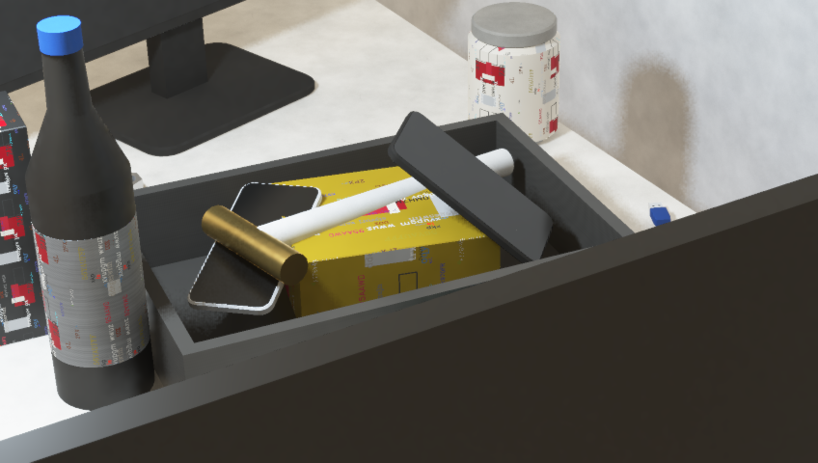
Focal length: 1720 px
[request] From where this photo was taken, how far away is the phone seen at [471, 188]? No need to be exact. Use a full sentence.
[reply] From the viewpoint of this photo, the phone seen at [471, 188] is 1.4 m away.
[request] distance camera the monitor seen at [175, 79]
No need to be exact. Use a full sentence.
[reply] In camera coordinates, the monitor seen at [175, 79] has a depth of 1.8 m.
[request] I want to know how far the spot at pixel [570, 218] is from the camera. No need to be exact. Use a full sentence.
[reply] The spot at pixel [570, 218] is at a depth of 1.5 m.
